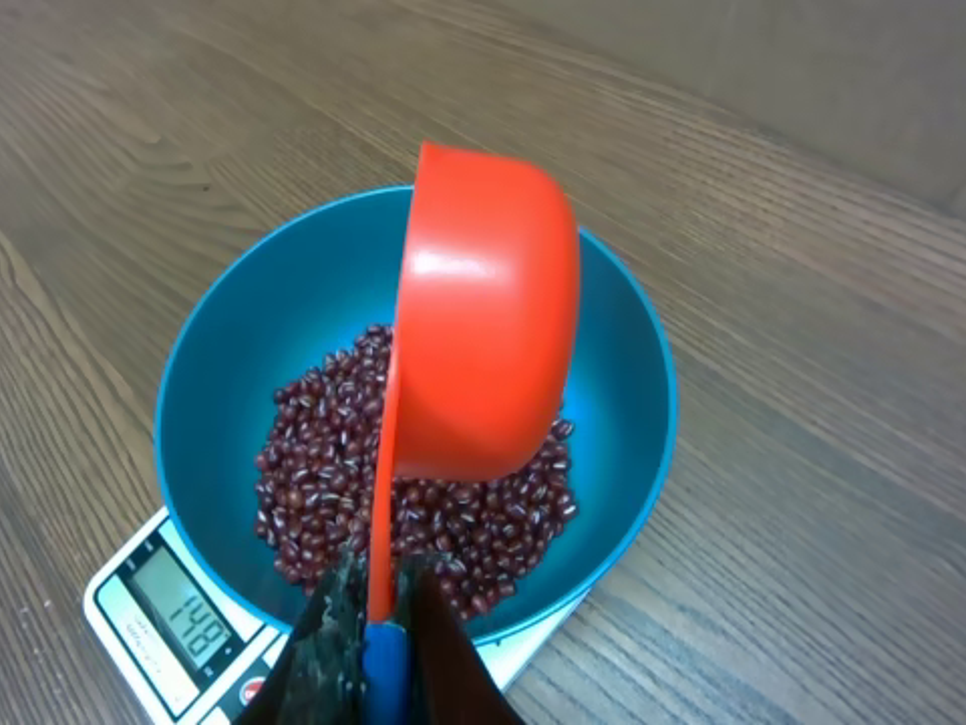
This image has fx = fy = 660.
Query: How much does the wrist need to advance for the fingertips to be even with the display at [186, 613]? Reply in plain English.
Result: 13 centimetres.
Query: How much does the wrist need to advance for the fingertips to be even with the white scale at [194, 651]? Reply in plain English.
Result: 12 centimetres.
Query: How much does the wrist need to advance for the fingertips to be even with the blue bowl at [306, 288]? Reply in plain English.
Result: 18 centimetres.
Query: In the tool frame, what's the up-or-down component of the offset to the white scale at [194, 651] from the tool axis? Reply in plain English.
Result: Nudge it 14 centimetres down.
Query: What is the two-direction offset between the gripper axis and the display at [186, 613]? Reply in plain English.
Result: Move the gripper 9 centimetres to the left and 13 centimetres down.
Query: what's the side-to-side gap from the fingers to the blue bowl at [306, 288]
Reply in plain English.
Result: 4 centimetres to the left, roughly.
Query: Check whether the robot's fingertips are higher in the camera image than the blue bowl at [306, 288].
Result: No.
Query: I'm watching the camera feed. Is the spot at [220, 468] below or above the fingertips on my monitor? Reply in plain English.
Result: The spot at [220, 468] appears above the fingertips in the picture.
